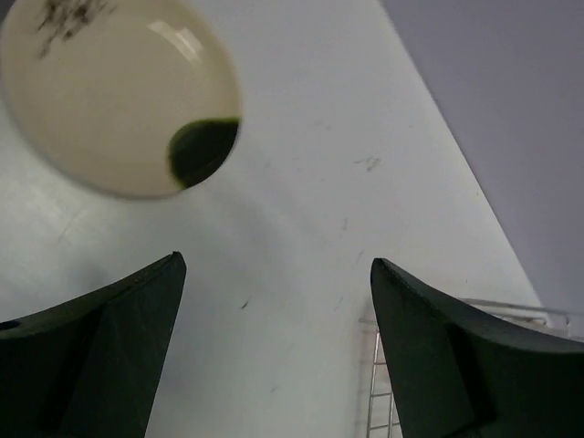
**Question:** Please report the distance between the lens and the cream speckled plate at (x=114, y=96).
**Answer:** 23.9 cm.

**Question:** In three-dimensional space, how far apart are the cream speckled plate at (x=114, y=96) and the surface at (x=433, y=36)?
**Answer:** 38.3 cm.

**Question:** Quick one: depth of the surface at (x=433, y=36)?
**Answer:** 43.5 cm.

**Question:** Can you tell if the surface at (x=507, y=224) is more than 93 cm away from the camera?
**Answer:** No.

